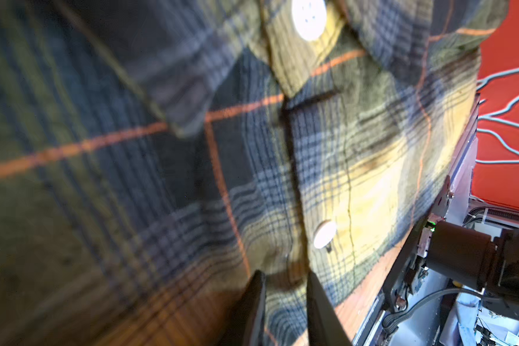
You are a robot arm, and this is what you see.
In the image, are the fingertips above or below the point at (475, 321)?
In the image, the fingertips are above the point at (475, 321).

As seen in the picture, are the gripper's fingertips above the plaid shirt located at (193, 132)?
No.

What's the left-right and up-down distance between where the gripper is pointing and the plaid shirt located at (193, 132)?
Slide 25 millimetres to the left and 72 millimetres up.

